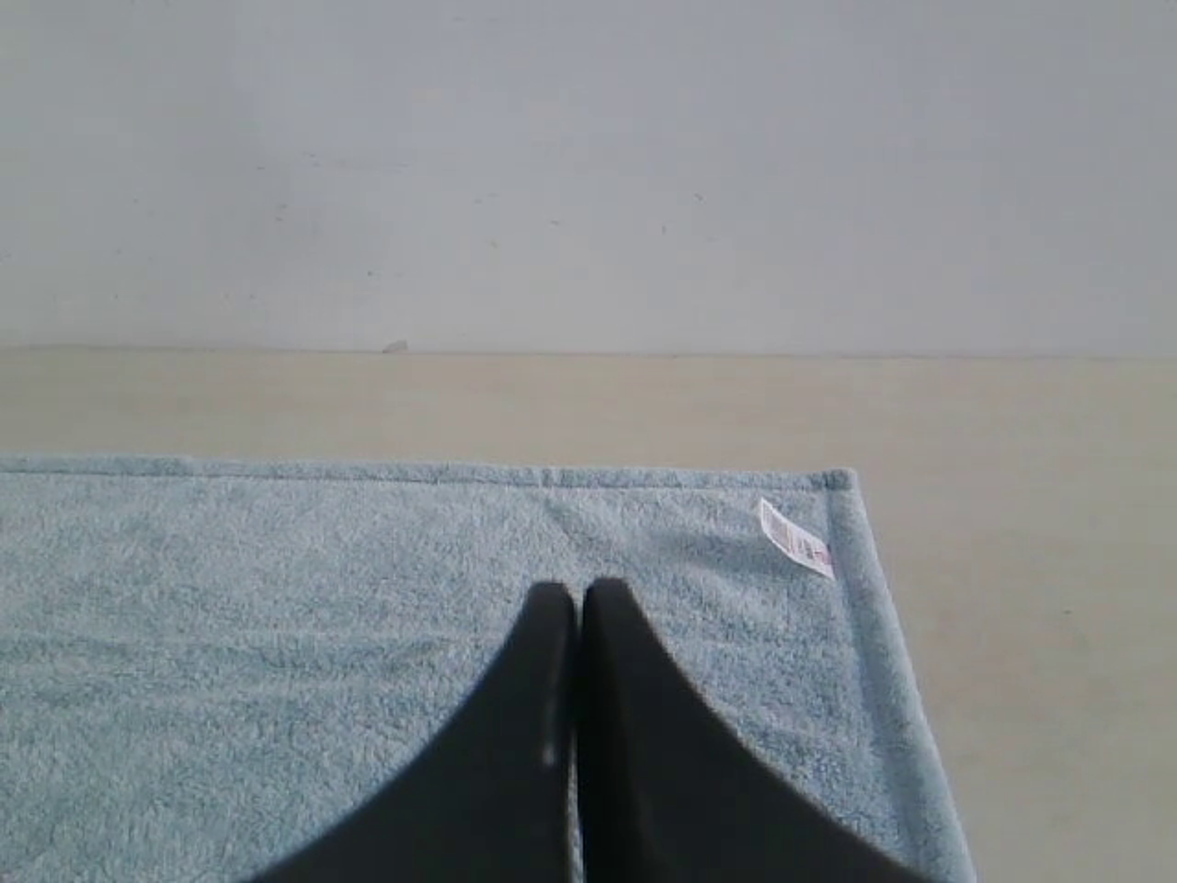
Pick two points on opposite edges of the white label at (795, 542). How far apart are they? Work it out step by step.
Actual size ≈ 4.9 cm
Opposite edges: (760, 517), (832, 568)
Size in the image = √((832 - 760)² + (568 - 517)²) = 88 px
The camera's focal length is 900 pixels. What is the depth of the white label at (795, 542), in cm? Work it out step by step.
Depth = focal length · actual size / size in the image = 900 · 4.9 / 88 = 50.1 cm
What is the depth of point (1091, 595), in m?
0.44
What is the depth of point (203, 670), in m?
0.41
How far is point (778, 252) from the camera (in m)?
0.65
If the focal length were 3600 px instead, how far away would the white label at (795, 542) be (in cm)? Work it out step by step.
Depth = focal length · actual size / size in the image = 3600 · 4.9 / 88 = 200.5 cm
